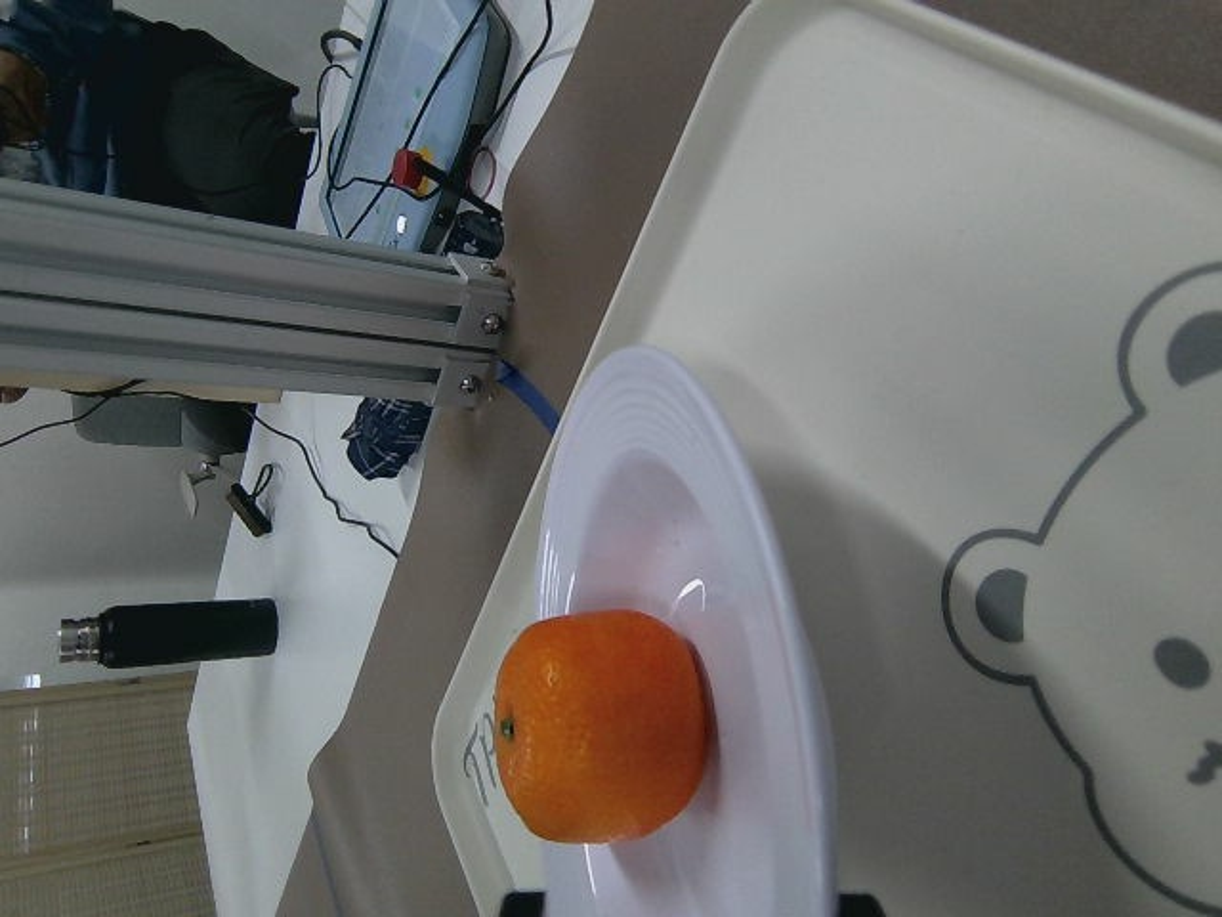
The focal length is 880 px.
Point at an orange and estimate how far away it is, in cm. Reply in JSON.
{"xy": [602, 725], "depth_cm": 20.8}
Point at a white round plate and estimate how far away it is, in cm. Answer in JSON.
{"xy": [652, 497], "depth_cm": 24.7}
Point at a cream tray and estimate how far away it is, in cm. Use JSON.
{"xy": [957, 285], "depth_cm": 22.0}
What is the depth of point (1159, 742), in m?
0.178
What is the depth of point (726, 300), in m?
0.288
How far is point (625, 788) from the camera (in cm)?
20.9
